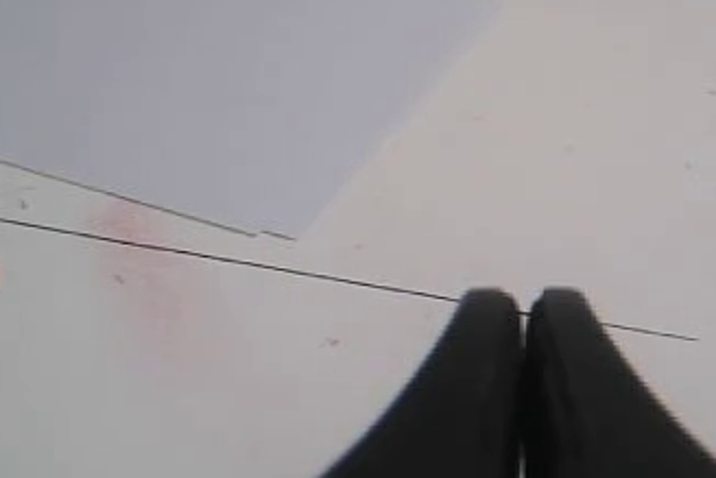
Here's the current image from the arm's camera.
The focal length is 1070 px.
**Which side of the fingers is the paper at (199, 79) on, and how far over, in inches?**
5.5 inches to the left

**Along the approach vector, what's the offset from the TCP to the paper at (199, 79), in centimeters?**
37.4 centimeters

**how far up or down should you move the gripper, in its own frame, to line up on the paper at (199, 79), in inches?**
3.2 inches down

